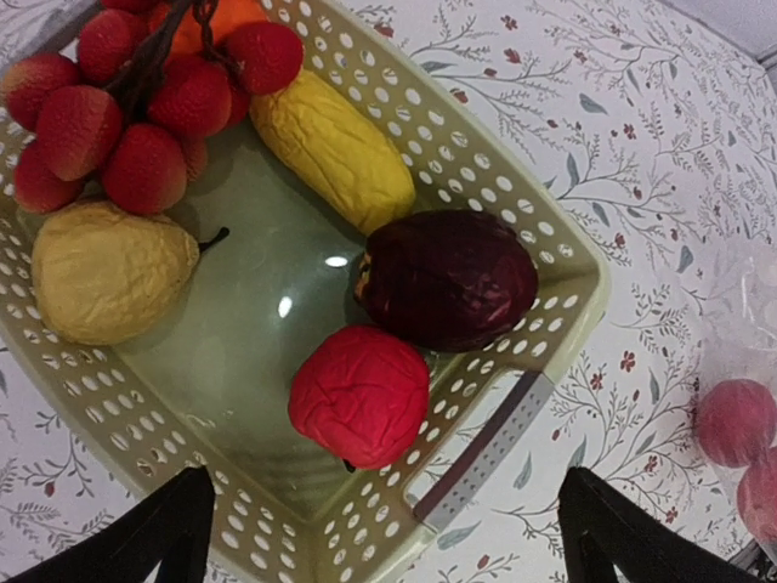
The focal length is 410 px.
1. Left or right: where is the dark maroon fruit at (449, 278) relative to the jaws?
Right
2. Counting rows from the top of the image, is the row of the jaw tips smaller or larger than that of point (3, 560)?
Smaller
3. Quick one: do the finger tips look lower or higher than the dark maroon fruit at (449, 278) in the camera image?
Lower
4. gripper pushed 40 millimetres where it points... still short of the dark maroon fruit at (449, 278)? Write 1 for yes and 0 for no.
1
